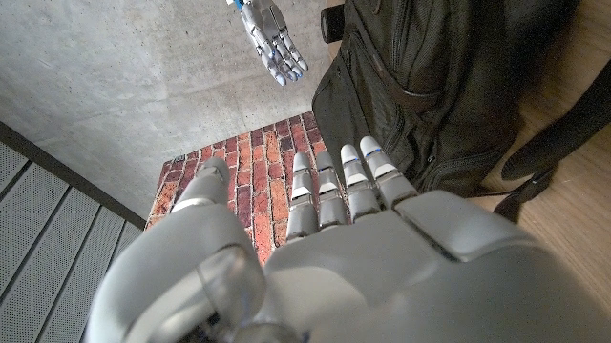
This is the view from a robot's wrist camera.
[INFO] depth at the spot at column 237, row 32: 90.6 centimetres
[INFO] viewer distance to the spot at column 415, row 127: 25.8 centimetres
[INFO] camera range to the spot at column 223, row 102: 110.8 centimetres
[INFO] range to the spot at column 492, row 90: 18.4 centimetres
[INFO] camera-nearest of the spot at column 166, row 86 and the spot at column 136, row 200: The spot at column 166, row 86
